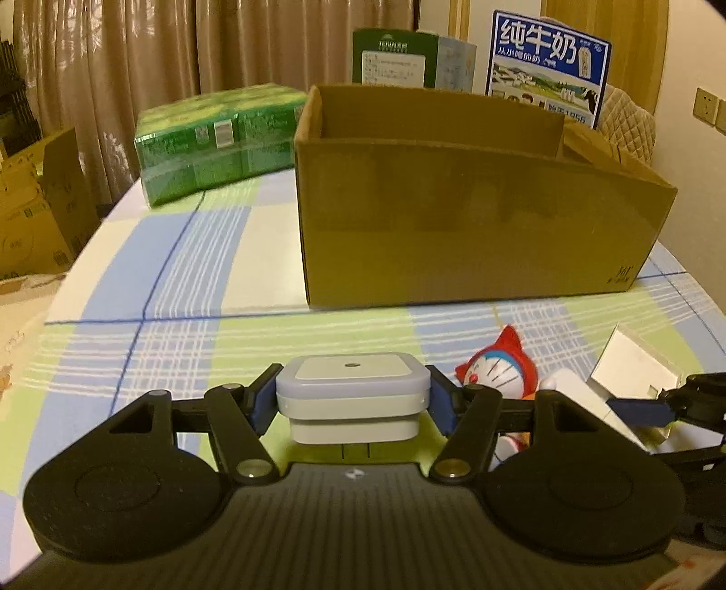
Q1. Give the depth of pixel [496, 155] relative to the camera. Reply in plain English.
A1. Along the camera's viewing axis, pixel [496, 155] is 0.175 m out.

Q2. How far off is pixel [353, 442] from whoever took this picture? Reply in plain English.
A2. The image puts pixel [353, 442] at a depth of 0.122 m.

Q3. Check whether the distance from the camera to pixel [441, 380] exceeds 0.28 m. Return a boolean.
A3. False

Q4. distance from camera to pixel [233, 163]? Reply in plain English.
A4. Looking through the camera, pixel [233, 163] is about 0.395 m away.

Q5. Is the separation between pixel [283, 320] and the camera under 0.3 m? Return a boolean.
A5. True

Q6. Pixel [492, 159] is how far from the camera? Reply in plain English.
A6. Seen from the camera, pixel [492, 159] lies at a depth of 0.177 m.

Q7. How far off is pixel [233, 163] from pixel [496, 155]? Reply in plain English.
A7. Measured point to point, pixel [496, 155] and pixel [233, 163] are 0.334 m apart.

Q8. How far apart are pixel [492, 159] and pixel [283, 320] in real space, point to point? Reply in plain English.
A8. The actual distance between pixel [492, 159] and pixel [283, 320] is close to 0.180 m.

